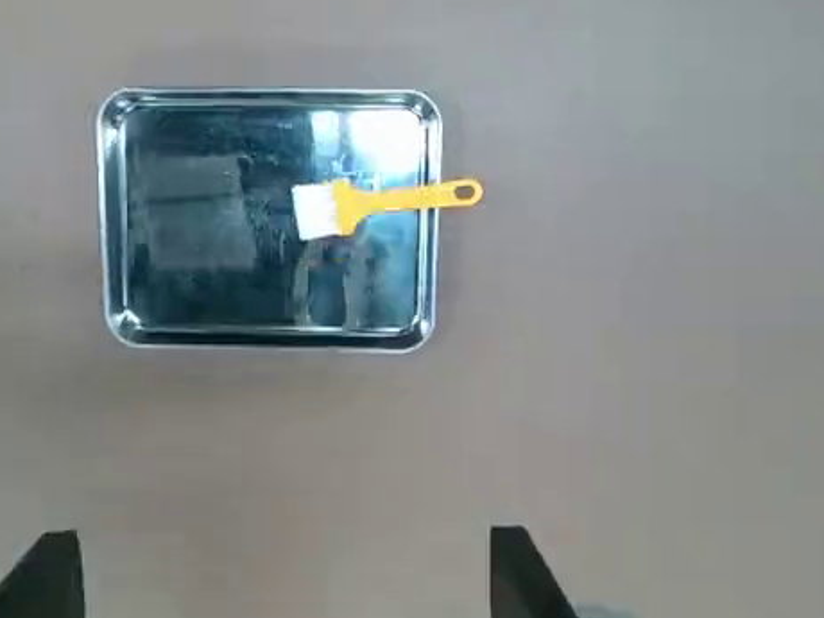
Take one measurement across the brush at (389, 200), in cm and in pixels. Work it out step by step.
True span ~ 14.8 cm
Edges: (297, 214), (481, 187)
Span in the image = sqrt((481 - 297)**2 + (214 - 187)**2) = 186 px
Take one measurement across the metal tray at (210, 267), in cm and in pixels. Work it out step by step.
True span ~ 20.5 cm
Edges: (268, 90), (268, 344)
Span in the image = 344 - 90 = 254 px
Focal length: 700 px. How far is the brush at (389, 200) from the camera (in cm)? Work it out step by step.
Depth = focal length * true span / span in the image = 700 * 14.8 / 186 = 55.7 cm
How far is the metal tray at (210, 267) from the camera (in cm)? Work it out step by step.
Depth = focal length * true span / span in the image = 700 * 20.5 / 254 = 56.5 cm
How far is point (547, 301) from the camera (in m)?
0.566
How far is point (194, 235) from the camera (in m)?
0.569
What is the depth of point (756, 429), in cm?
57.5
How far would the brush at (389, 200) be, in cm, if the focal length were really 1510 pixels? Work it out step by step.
Depth = focal length * true span / span in the image = 1510 * 14.8 / 186 = 120.2 cm
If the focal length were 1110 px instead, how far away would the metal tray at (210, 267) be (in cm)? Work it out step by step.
Depth = focal length * true span / span in the image = 1110 * 20.5 / 254 = 89.6 cm
